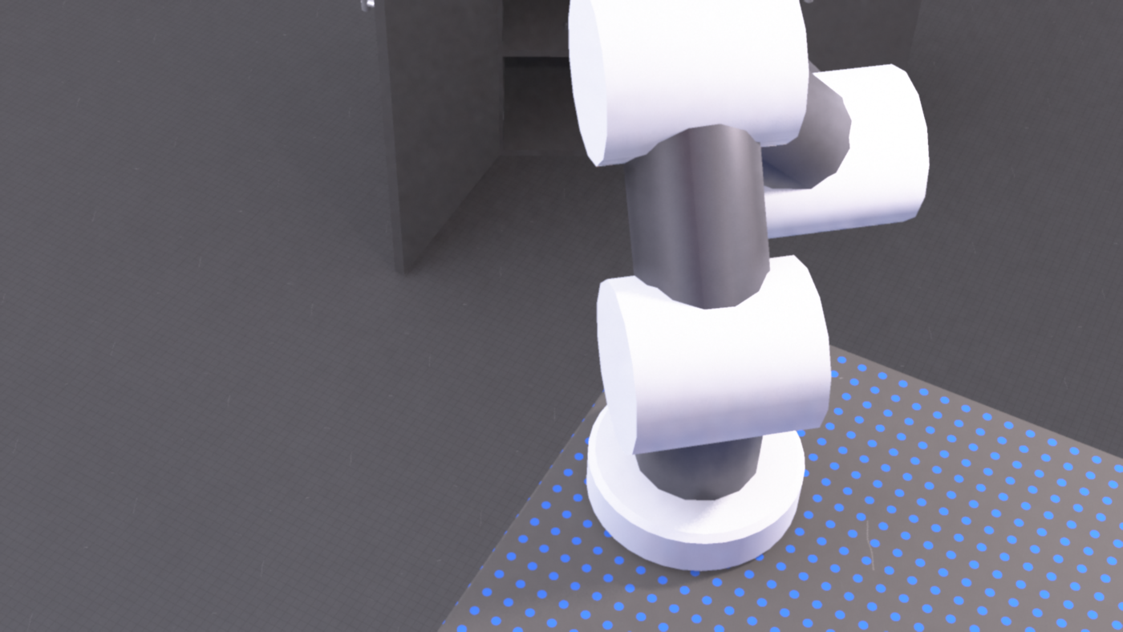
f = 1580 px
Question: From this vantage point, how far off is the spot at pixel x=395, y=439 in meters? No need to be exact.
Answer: Around 1.9 meters.

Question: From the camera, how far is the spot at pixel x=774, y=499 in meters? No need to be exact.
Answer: About 0.9 meters from the camera.

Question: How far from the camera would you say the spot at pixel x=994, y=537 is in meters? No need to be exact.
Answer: 0.9 meters from the camera.

